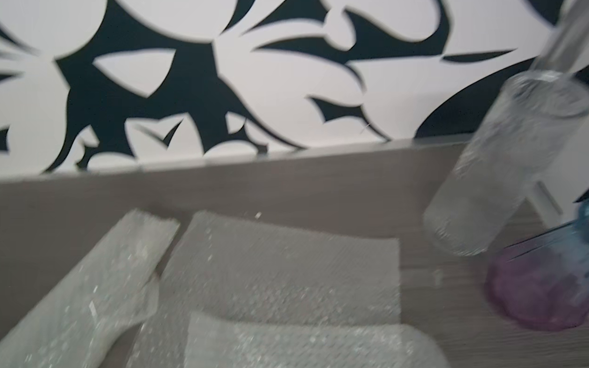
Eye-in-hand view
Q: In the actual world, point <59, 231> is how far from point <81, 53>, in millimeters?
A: about 247 millimeters
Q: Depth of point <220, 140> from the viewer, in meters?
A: about 0.549 meters
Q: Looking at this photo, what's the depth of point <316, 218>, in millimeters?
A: about 453 millimeters
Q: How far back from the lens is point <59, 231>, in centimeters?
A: about 44.4 centimeters
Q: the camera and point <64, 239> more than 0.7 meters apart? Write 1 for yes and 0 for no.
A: 0
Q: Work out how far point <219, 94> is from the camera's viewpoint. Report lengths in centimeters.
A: about 49.5 centimeters
